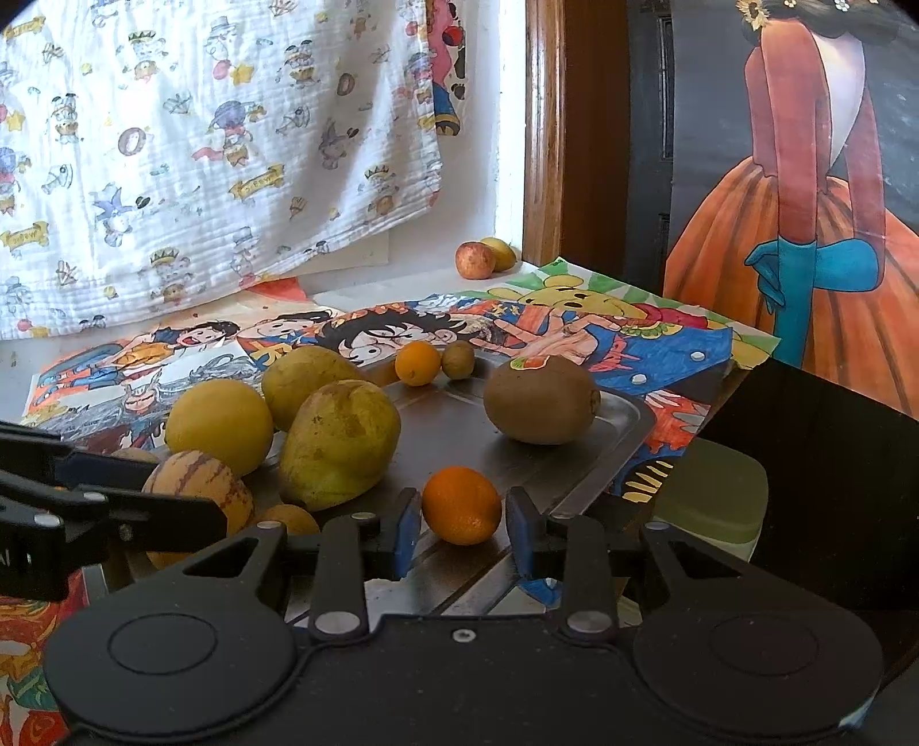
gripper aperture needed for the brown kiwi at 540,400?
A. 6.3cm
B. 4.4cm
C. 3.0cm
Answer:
A
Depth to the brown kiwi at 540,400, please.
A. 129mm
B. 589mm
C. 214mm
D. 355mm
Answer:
C
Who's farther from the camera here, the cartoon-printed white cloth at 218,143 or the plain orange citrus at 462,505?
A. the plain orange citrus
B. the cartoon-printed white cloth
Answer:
B
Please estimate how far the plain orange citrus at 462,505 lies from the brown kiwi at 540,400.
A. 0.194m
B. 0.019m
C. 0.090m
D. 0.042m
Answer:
C
